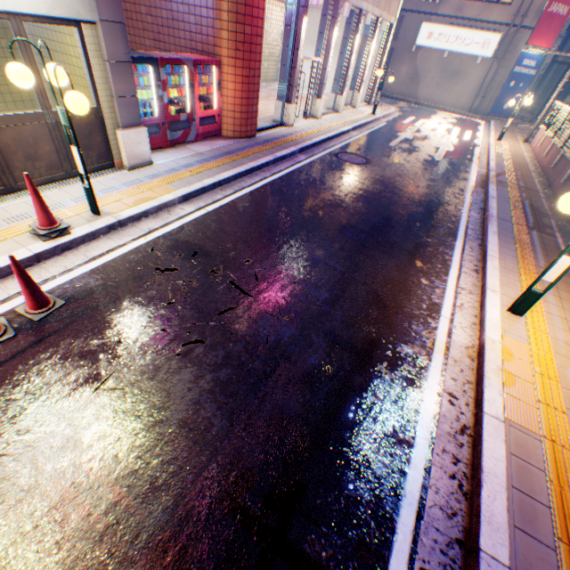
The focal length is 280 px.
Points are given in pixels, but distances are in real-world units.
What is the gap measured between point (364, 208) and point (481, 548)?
21.9 ft

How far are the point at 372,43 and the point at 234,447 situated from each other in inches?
818

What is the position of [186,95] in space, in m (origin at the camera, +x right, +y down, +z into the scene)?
(-2.77, -5.32, 8.02)

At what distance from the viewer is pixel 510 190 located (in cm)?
986

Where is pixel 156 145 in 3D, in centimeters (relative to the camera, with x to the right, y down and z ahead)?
(-349, -378, 773)

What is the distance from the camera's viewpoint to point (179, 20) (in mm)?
8375

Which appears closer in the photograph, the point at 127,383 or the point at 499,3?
the point at 127,383

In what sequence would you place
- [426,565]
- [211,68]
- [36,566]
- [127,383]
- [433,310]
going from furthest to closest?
[211,68] > [433,310] > [127,383] > [426,565] > [36,566]

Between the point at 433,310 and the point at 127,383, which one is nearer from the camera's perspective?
the point at 127,383

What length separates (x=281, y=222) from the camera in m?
6.39

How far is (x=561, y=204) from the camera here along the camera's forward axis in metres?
3.69

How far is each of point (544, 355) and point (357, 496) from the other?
351 centimetres

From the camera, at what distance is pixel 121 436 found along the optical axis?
2.78 meters

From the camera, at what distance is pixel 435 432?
325 cm

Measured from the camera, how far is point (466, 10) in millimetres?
22250

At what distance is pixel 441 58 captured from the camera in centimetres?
2436

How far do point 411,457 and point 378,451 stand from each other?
14.0 inches

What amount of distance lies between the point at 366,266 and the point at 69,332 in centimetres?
481

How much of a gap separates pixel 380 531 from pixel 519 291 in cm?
490

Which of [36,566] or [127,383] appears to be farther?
[127,383]

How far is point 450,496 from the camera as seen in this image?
2.79 metres

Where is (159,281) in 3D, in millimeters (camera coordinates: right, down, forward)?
(-1950, -49, 4441)

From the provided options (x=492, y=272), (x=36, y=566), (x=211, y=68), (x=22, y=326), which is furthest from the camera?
(x=211, y=68)
